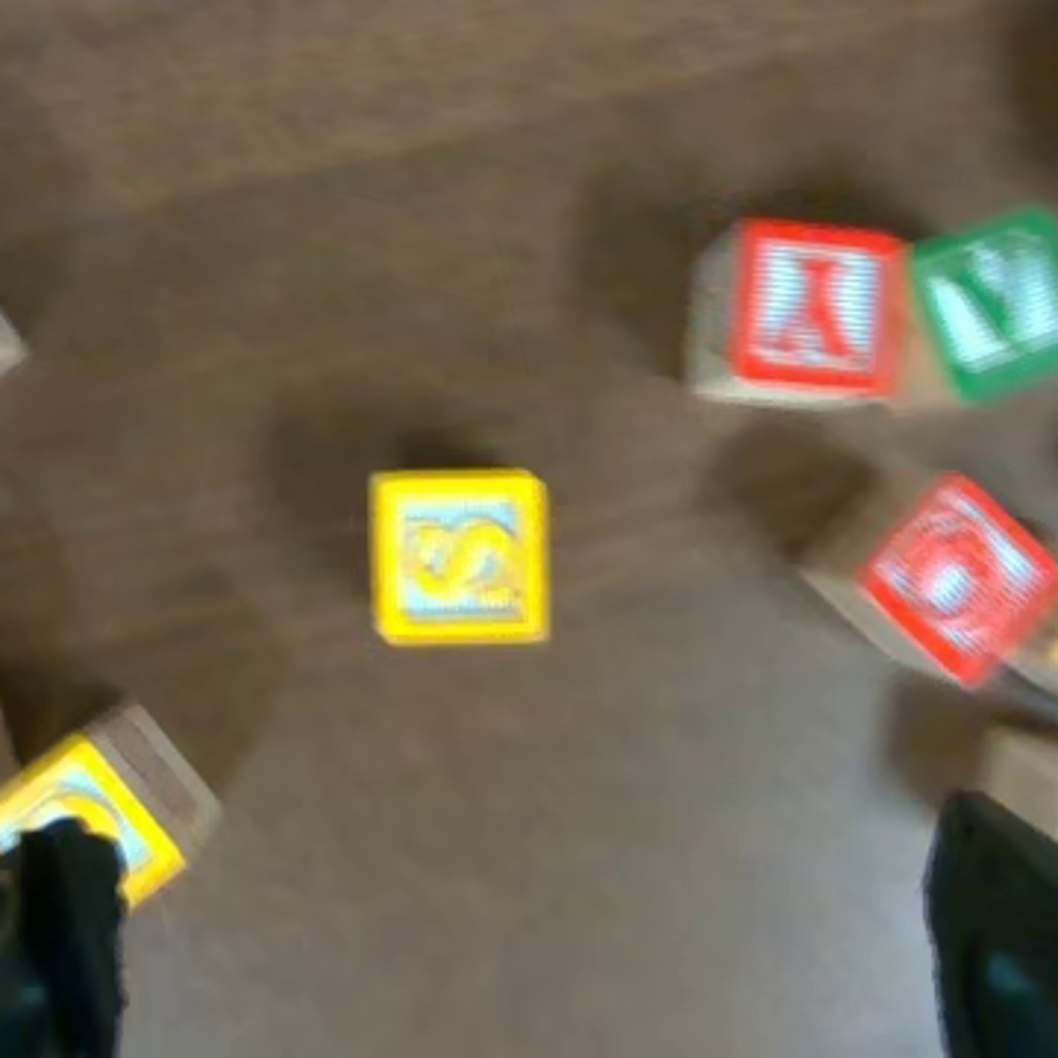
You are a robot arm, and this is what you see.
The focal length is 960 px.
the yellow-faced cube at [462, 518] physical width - 3 cm
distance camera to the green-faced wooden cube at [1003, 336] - 18 cm
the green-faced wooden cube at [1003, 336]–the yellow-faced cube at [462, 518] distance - 11 cm
